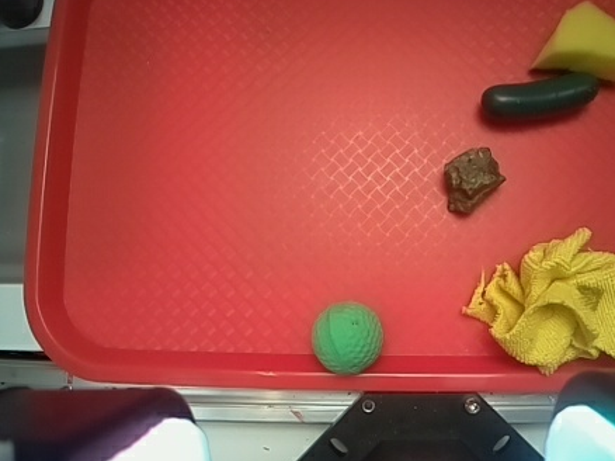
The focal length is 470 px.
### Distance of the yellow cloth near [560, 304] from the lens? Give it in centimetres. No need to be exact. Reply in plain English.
The distance between the lens and the yellow cloth near [560, 304] is 25 cm.

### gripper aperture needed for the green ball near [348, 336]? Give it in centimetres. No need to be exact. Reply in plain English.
The real width of the green ball near [348, 336] is roughly 4 cm.

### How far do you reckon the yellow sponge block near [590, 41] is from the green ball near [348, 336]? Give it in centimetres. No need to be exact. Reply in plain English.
In the real scene, the yellow sponge block near [590, 41] and the green ball near [348, 336] are separated by 22 cm, point to point.

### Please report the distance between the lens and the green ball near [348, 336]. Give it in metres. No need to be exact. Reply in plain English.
The camera is separated from the green ball near [348, 336] by 0.25 m.

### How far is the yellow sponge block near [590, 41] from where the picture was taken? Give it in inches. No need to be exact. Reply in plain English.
The distance between the lens and the yellow sponge block near [590, 41] is 10 in.

